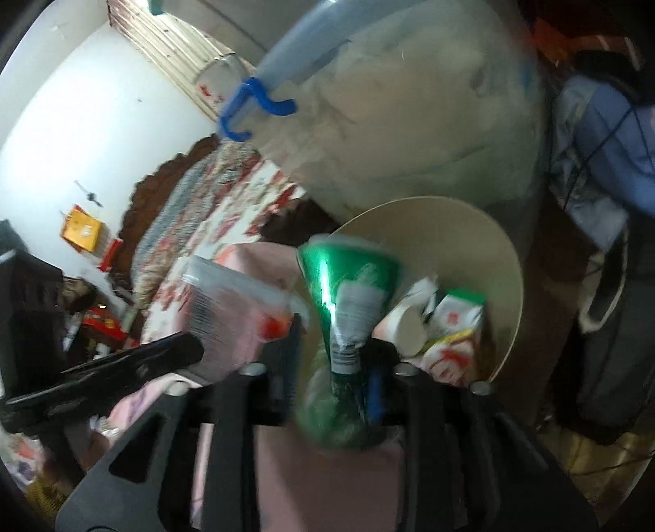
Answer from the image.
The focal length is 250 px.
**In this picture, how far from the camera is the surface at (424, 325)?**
0.252 m

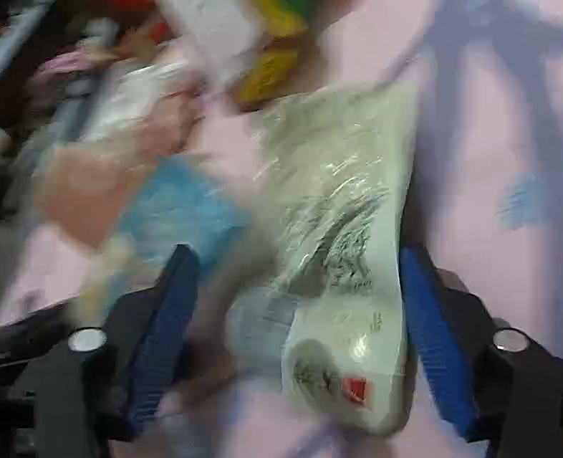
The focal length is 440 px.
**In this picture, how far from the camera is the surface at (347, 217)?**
0.145 m

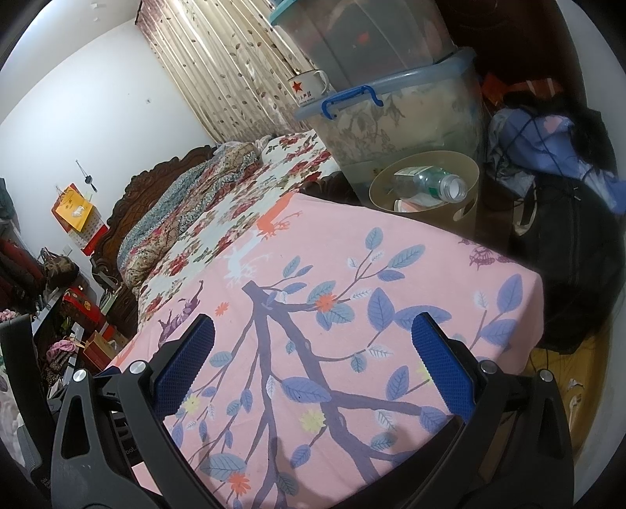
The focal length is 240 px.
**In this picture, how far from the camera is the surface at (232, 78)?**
1.405 m

